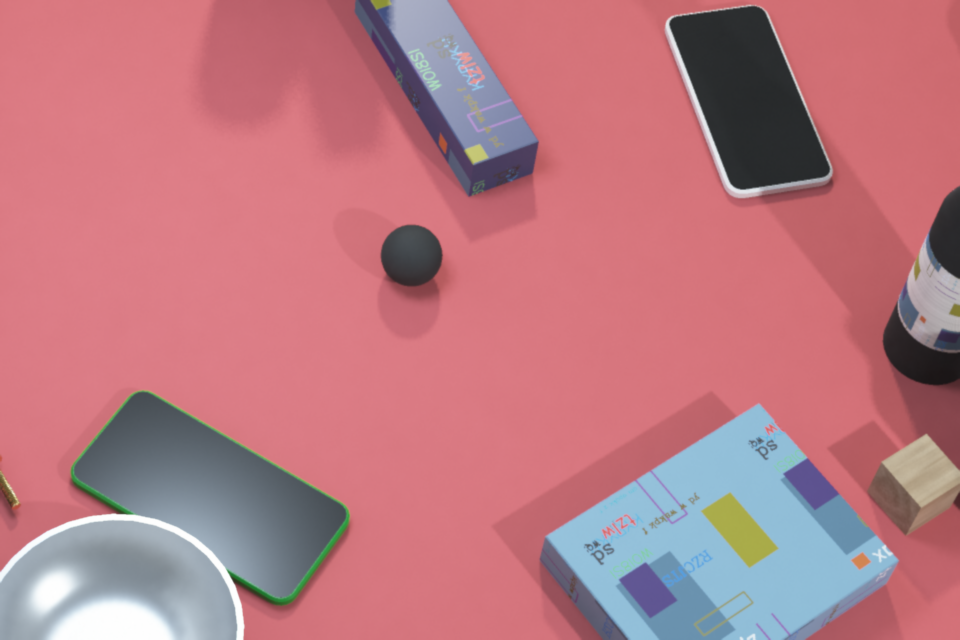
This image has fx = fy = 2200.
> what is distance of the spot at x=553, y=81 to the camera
approximately 1.53 m
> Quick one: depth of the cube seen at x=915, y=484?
approximately 1.33 m
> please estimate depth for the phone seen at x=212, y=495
approximately 1.32 m
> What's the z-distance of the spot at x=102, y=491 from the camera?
approximately 1.31 m
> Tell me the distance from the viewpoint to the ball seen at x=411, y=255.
approximately 1.39 m
